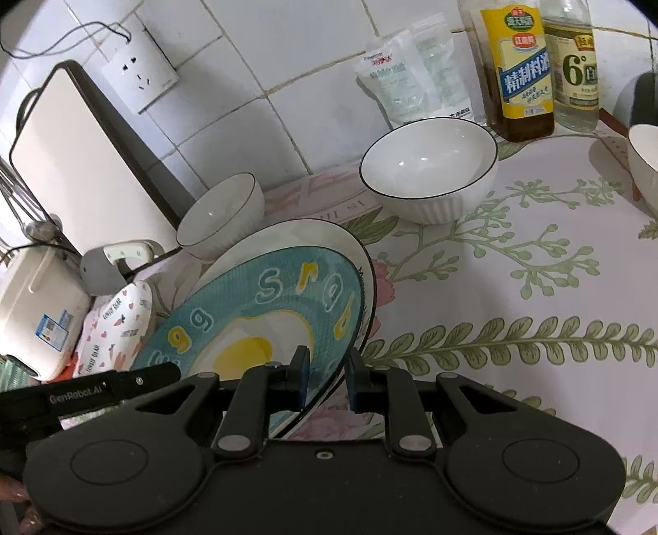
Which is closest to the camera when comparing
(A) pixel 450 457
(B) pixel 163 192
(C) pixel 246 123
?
(A) pixel 450 457

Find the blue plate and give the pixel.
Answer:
[263,325]

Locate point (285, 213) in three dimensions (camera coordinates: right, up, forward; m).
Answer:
(-0.049, 0.090, 0.365)

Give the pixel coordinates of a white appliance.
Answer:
[33,312]

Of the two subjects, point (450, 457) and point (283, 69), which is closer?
point (450, 457)

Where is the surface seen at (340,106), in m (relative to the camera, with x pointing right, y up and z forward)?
(0.018, 0.217, 0.324)

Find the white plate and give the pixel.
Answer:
[296, 238]

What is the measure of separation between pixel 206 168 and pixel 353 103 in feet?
0.730

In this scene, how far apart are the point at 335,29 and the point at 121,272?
1.635 ft

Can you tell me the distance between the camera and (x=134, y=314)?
390mm

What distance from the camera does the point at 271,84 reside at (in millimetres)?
300

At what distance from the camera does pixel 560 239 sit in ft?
0.639

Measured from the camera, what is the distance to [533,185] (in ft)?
0.768

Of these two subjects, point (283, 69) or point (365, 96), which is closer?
point (283, 69)

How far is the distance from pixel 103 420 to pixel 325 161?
1.284 ft

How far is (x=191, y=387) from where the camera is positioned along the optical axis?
0.267ft

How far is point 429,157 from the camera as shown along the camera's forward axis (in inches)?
10.61

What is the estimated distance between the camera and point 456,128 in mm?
238

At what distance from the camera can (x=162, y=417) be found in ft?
0.201

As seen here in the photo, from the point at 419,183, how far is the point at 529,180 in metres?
0.115
